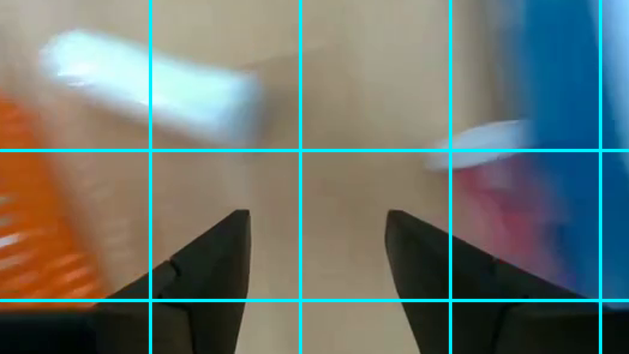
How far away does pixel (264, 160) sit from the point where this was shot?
14.9 cm
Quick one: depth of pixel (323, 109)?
14.3 cm
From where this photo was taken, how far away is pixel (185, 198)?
15.5 cm
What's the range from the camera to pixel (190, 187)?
15.4 cm
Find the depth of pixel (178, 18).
14.7 cm
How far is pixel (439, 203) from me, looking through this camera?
14.2 cm
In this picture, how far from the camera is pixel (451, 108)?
13.7 cm
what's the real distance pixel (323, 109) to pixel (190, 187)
6.2 cm
